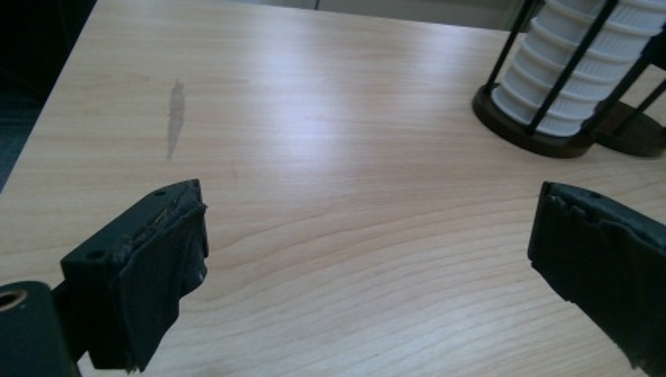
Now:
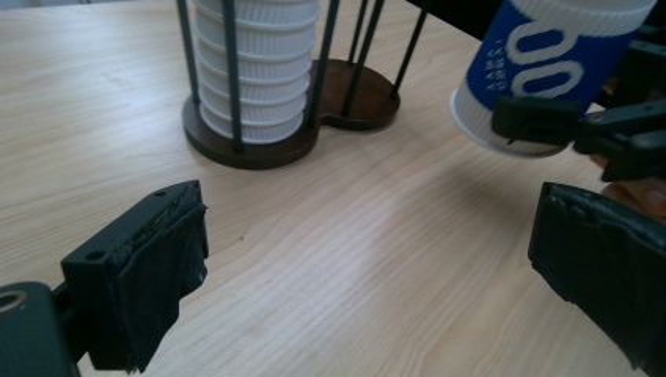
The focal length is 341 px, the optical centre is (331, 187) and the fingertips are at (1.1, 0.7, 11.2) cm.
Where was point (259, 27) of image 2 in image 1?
[616, 27]
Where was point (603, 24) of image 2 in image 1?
out of view
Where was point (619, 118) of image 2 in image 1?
out of view
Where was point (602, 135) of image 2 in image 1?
out of view
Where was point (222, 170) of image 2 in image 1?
[509, 146]
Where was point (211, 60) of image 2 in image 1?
[540, 50]
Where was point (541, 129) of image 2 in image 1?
out of view
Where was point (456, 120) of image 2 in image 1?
out of view
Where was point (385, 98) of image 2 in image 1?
[654, 133]
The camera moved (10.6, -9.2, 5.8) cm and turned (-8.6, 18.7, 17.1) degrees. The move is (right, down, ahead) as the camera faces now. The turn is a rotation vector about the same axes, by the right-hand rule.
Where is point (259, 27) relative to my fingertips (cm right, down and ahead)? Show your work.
Match in image 1: (616, 27)
Lens distortion: small
Without the rotation = (616, 27) rotated by (8.6, -18.7, -17.1) degrees = (423, -63)
Parallax in x = 423 - 259 = 164 px
Pixels from centre = 423 - 331 = 92 px
Depth = (focal length · move right - pixels from centre · move ahead) / parallax = (341 · 10.6 - 92 · 5.8) / 164 = (3614.6 - 533.6) / 164 = 3081 / 164 = 18.8 cm
Right of the camera = (x - centre x) · depth / focal length = (259 - 331) · 18.8 / 341 = -4.0 cm
Down from the camera = (y - centre y) · depth / focal length = (27 - 187) · 18.8 / 341 = -8.8 cm
Offset = (right, down, depth) - fingertips = (-4.0, -8.8, 18.8) - (1.1, 0.7, 11.2) = (-5.1, -9.5, 7.6) cm
Would closing now pinch that exact spot? no
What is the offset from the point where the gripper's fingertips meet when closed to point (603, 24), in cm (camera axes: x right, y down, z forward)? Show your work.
Match in image 1: out of view, so can't triangulate
Depth by eye ≈ 14.5 cm
Right of the camera ≈ 11.7 cm
Down from the camera ≈ -7.0 cm
Offset = (right, down, depth) - fingertips = (11.7, -7.0, 14.5) - (1.1, 0.7, 11.2) = (10.6, -7.7, 3.3) cm
Would closing now pinch that exact spot? no
